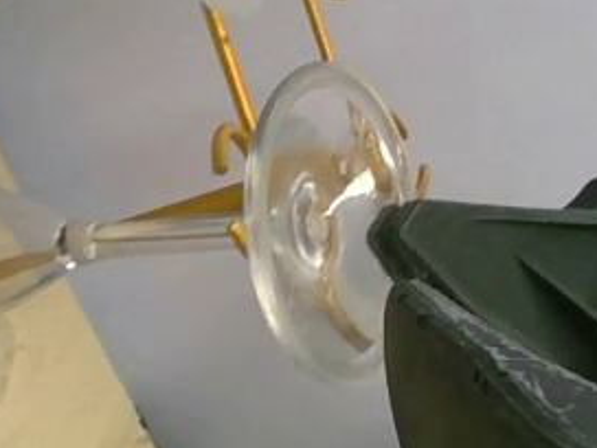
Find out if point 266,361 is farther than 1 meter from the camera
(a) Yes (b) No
b
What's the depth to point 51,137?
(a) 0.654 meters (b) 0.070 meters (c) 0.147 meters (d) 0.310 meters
a
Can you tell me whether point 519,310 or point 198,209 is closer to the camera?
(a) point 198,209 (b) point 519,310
b
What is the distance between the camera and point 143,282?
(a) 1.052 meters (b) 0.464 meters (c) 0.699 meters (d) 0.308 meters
c
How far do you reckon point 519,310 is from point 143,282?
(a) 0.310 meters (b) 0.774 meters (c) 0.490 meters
c
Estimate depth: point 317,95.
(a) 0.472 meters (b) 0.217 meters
b
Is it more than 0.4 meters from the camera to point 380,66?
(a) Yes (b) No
a
